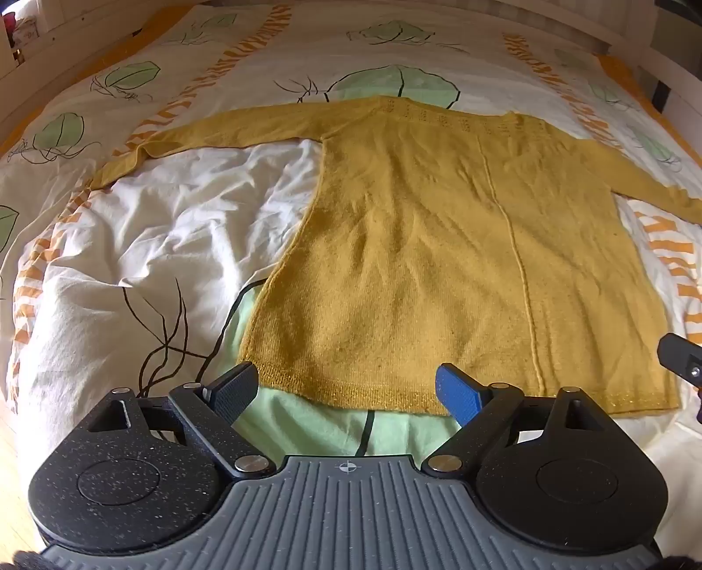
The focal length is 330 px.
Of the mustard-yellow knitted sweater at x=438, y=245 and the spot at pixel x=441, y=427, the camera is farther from the mustard-yellow knitted sweater at x=438, y=245.
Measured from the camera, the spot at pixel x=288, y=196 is 31.8cm away.
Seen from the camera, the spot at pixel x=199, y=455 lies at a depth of 6.1cm.
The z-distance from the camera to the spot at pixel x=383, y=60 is 57.6cm.
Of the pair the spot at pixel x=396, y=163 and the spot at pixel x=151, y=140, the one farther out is the spot at pixel x=151, y=140.
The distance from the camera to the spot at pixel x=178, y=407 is 8.0cm.
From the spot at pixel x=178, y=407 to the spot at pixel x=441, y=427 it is 16.1cm.
